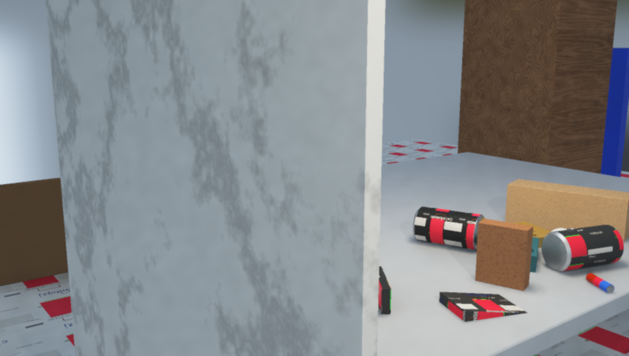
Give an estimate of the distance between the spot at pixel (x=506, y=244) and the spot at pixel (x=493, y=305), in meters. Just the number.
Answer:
0.11
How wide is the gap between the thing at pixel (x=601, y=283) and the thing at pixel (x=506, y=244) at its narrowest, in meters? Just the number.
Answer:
0.10
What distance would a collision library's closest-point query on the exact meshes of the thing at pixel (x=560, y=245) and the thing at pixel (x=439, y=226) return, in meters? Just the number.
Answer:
0.11
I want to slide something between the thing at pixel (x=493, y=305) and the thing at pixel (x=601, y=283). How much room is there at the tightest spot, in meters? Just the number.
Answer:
0.15
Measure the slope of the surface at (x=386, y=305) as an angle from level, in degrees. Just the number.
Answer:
90
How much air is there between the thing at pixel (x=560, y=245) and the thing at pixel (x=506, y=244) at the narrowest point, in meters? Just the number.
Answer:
0.08
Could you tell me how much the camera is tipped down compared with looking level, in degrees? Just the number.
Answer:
12
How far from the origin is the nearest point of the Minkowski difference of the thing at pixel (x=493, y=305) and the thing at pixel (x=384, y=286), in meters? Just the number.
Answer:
0.08
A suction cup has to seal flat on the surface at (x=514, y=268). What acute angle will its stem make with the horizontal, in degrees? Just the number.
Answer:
0
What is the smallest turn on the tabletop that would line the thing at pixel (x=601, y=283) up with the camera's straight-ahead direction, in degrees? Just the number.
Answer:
11
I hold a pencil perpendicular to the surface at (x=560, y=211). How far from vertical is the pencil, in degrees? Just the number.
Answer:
90
